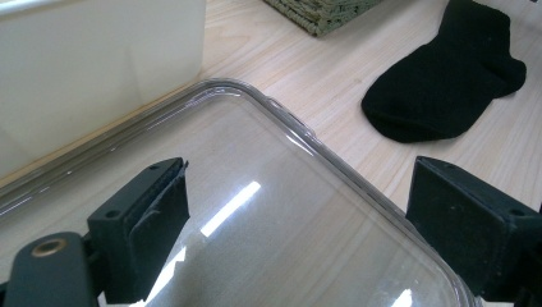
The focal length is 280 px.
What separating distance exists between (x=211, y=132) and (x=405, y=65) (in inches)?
6.91

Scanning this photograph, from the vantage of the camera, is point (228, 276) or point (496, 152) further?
point (496, 152)

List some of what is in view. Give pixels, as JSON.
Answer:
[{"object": "clear lid", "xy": [269, 211]}]

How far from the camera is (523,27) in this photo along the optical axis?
0.326m

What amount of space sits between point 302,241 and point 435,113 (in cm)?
14.7

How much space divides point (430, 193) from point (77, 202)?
149 millimetres

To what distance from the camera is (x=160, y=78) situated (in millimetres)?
156

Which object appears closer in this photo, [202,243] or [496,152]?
[202,243]

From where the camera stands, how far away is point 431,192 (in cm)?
8.2

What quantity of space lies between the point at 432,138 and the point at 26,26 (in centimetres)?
22.6

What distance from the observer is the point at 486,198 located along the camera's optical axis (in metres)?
0.066

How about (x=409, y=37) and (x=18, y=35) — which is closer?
(x=18, y=35)

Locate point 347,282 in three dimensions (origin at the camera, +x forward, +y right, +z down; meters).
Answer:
(0.135, 0.038, 0.063)

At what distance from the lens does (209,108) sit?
175 mm

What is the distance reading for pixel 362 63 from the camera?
0.758ft

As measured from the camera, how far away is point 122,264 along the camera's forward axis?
0.205 feet

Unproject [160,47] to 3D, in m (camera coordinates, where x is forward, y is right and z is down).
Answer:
(0.139, -0.056, -0.053)

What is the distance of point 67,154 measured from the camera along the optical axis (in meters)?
0.139
